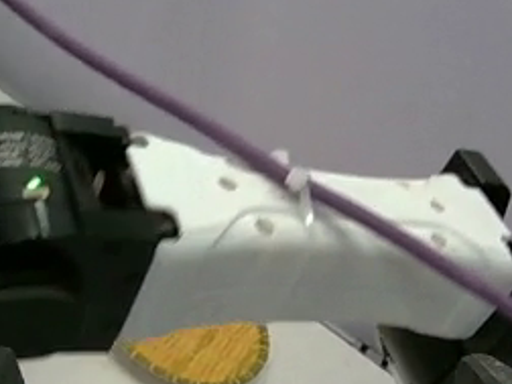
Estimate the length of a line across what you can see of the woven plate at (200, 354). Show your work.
Real size ≈ 14.3 cm
Edges: (130, 370), (270, 354)
Size in pixels = √((270 − 130)² + (370 − 354)²) = 141 px
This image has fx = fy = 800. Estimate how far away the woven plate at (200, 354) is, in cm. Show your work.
Distance = focal length × real size / size in pixels = 800 × 14.3 / 141 = 81.1 cm
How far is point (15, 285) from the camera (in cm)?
23.9
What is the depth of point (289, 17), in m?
0.834
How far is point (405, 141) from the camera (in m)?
0.843
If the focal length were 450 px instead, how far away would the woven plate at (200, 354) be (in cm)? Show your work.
Distance = focal length × real size / size in pixels = 450 × 14.3 / 141 = 45.6 cm
